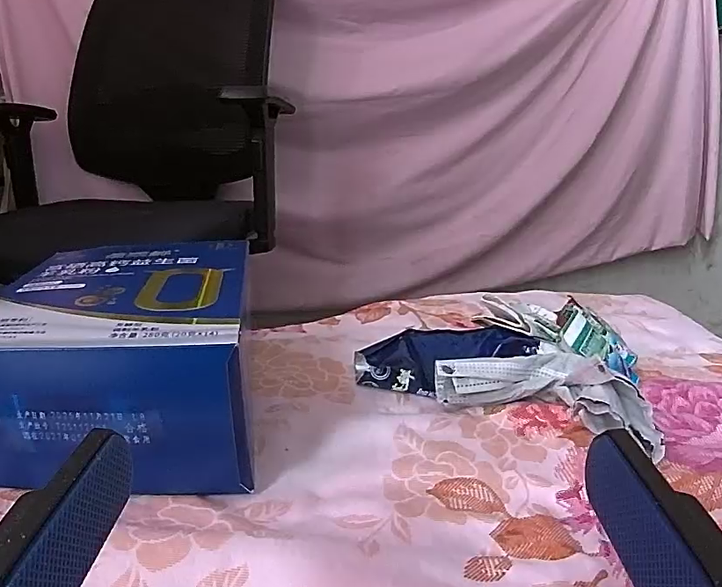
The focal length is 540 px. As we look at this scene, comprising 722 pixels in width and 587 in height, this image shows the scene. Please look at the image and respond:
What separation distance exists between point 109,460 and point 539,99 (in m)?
1.27

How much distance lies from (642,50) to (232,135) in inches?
40.33

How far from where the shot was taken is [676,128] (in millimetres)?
1197

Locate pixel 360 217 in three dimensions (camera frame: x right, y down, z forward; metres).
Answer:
(-0.002, -0.167, 1.186)

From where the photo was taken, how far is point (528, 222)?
48.50 inches

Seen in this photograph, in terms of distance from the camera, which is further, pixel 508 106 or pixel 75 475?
pixel 508 106

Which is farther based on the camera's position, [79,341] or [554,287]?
[554,287]

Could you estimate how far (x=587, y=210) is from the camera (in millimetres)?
1237

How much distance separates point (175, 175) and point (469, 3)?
29.72 inches

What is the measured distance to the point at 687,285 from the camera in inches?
55.86

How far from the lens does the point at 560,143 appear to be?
1187 millimetres

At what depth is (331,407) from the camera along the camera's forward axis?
0.29 m

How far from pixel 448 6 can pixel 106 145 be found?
0.80 m

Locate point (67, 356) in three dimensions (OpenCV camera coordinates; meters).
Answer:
(-0.113, 0.025, 0.186)

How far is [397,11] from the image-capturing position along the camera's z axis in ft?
3.53

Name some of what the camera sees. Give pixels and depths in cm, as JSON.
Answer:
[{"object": "black office chair", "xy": [166, 119], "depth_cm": 95.2}, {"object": "blue carton", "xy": [105, 374], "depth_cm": 19.0}]

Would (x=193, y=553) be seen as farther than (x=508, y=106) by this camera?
No

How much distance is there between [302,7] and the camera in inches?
41.09
